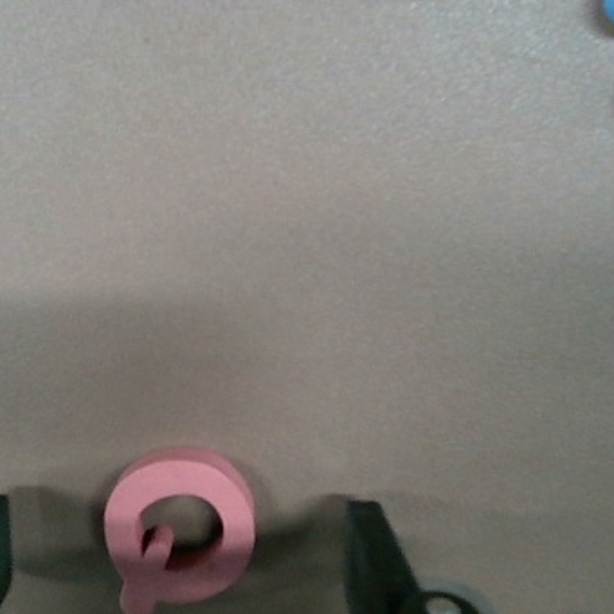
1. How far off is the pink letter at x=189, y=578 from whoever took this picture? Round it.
About 15 cm from the camera.
